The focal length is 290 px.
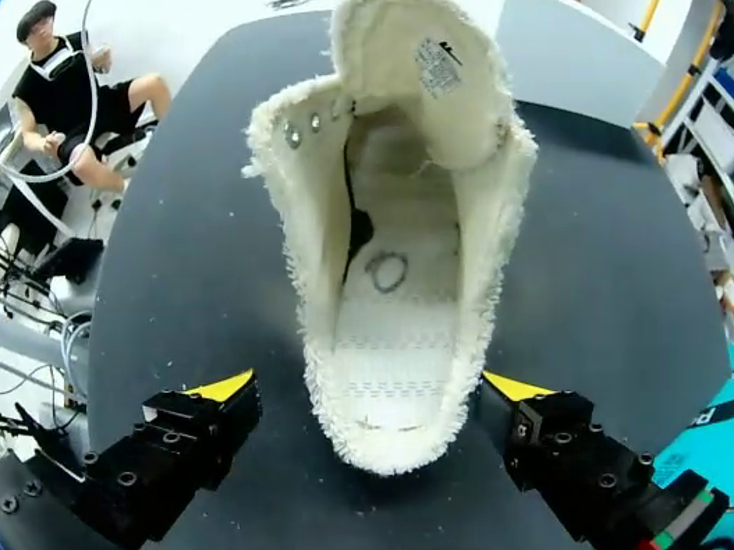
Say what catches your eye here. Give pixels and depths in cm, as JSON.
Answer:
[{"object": "shoe", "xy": [397, 265], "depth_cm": 16.3}]

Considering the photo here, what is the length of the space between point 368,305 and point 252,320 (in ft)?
0.221

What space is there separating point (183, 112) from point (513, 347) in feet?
1.271

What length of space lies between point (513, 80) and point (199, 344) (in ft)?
1.202

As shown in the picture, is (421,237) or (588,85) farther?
(588,85)

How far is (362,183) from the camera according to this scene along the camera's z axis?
18.8cm

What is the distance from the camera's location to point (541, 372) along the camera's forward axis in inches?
5.79

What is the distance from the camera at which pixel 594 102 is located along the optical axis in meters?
0.245

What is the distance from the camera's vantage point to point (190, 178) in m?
0.206

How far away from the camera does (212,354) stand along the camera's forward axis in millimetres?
151

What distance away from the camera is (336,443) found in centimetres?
9.5

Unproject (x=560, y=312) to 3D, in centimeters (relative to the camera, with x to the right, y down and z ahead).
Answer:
(12.6, 2.5, 16.2)

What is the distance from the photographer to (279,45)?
1.046 ft

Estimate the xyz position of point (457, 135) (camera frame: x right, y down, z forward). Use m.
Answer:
(0.040, -0.061, 0.116)

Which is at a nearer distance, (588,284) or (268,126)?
(268,126)

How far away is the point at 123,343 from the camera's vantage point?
0.491 feet

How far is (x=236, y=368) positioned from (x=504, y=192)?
155mm

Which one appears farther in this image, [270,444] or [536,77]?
[536,77]
